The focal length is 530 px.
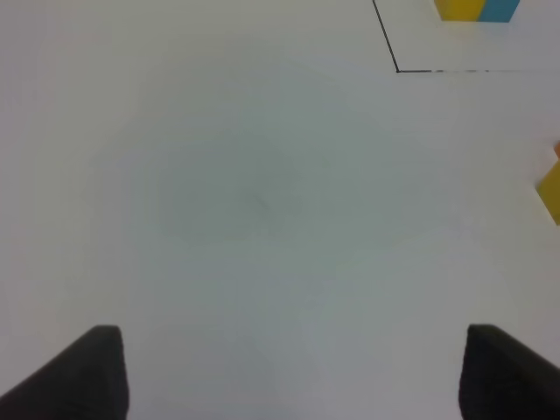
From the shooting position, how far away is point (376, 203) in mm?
430

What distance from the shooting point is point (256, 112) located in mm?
477

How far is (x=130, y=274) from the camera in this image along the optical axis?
379 mm

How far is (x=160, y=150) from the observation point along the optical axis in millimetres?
445

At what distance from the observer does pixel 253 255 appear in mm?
395

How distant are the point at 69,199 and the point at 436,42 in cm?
38.5

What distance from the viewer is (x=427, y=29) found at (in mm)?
559

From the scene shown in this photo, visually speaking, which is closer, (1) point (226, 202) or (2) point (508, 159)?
(1) point (226, 202)

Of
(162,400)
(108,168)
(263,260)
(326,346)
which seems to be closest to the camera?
(162,400)

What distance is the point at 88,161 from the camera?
1.422 ft

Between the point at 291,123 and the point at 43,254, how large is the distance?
0.228m

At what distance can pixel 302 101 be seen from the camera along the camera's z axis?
488mm

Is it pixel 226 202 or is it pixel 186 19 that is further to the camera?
pixel 186 19

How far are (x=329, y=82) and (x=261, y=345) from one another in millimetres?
265

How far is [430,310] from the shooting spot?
1.247 feet

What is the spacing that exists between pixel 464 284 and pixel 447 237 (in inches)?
1.60

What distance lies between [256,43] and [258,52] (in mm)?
13

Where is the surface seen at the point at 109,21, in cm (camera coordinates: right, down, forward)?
(-16.8, -18.4, 53.3)

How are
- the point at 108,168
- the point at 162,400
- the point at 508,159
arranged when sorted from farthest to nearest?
1. the point at 508,159
2. the point at 108,168
3. the point at 162,400

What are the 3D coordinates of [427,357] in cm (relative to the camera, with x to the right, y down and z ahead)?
(10.0, 10.1, 36.0)

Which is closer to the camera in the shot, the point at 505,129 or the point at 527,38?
the point at 505,129

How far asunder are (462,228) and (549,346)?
0.103 meters

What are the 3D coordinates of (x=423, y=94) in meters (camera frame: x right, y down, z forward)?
(0.137, -0.106, 0.504)
